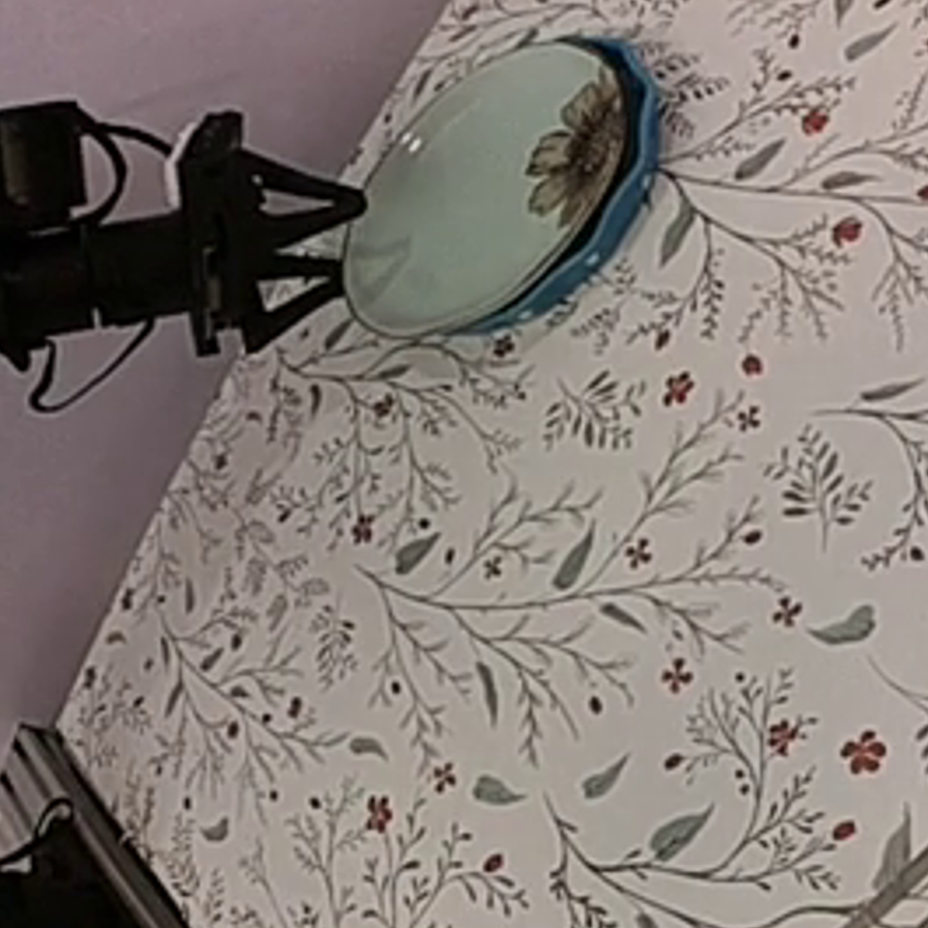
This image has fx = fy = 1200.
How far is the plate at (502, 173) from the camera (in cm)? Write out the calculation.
True span ~ 20.0 cm
Edges: (358, 316), (611, 64)
Span in pixels = sqrt((611 - 358)**2 + (316 - 64)**2) = 357 px
Depth = focal length * true span / span in pixels = 1200 * 20.0 / 357 = 67.2 cm
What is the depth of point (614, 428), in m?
0.558
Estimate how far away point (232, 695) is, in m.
0.665
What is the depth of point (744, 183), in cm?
56.5
